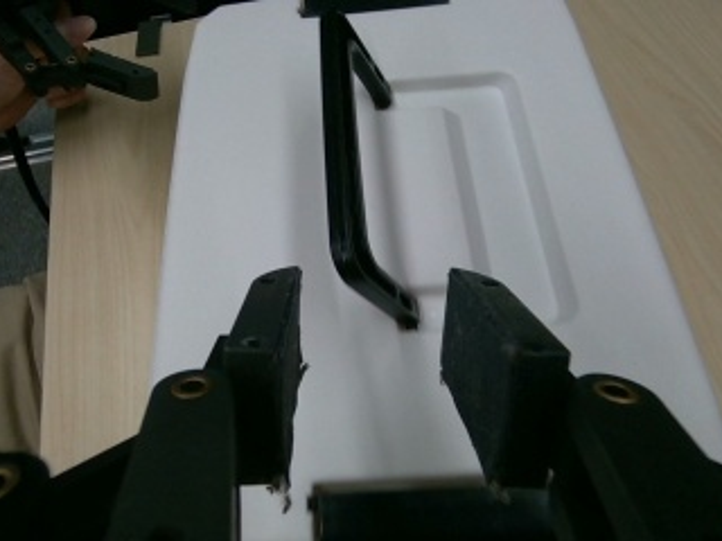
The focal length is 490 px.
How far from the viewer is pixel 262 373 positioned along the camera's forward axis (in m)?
0.071

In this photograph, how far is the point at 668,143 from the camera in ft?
1.204

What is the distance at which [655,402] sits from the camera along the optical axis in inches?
2.72

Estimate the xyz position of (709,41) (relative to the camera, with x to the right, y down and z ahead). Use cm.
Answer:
(27.6, -18.2, 40.9)

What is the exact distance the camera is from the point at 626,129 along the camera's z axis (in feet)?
1.225

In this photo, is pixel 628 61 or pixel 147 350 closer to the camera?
pixel 147 350

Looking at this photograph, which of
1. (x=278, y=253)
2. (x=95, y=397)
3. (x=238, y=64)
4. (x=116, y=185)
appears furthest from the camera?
(x=116, y=185)

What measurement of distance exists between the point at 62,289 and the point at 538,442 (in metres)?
0.342

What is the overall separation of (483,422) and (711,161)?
0.371 meters

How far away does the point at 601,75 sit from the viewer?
397 millimetres

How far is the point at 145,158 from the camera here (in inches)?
14.70

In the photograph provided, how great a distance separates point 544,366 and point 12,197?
1.376 metres

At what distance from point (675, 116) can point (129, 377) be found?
0.426 m

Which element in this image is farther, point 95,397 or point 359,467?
point 95,397

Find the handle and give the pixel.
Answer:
(355,215)

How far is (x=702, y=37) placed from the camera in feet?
1.352

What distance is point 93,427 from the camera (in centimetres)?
28.6

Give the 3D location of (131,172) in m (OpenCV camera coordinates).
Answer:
(-0.178, -0.076, 0.368)
